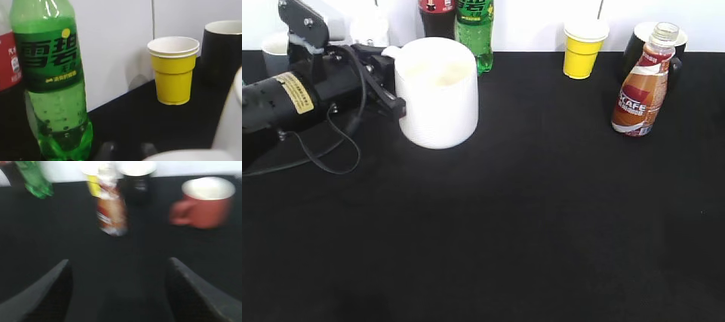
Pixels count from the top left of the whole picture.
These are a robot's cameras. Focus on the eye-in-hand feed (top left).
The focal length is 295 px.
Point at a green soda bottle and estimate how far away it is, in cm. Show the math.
Position in the image: (51, 71)
Edge pixels: (20, 62), (80, 53)
Size in pixels = √((80 − 20)² + (62 − 53)²) = 61 px
Physical size ≈ 5.6 cm
Depth = focal length × physical size ÷ size in pixels = 295 × 5.6 ÷ 61 = 27.1 cm
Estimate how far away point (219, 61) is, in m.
0.450
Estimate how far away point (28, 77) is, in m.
0.268
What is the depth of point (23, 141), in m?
0.278
